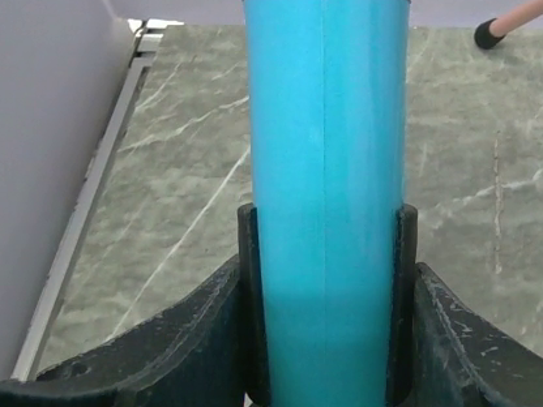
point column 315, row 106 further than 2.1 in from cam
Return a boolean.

true

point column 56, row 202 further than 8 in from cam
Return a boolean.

true

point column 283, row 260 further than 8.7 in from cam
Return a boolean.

false

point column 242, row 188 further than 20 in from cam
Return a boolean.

false

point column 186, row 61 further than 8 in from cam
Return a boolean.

true

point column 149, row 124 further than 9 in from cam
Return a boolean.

true

